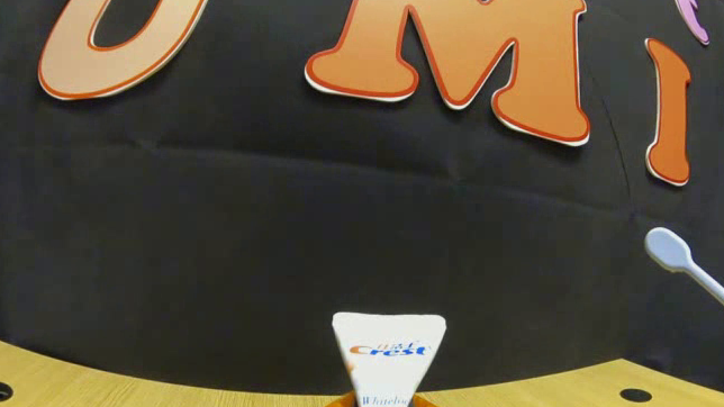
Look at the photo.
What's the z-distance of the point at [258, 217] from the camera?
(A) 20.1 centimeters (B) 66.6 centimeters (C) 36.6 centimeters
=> C
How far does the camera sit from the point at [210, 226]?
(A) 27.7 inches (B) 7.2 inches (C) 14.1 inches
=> C
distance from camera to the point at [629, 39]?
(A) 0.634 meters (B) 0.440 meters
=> B
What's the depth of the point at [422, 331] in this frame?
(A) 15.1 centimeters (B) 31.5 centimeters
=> A
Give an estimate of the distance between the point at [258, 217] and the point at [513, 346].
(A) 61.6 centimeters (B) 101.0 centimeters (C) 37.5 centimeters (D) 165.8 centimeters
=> C
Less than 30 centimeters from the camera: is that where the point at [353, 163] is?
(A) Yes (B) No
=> B
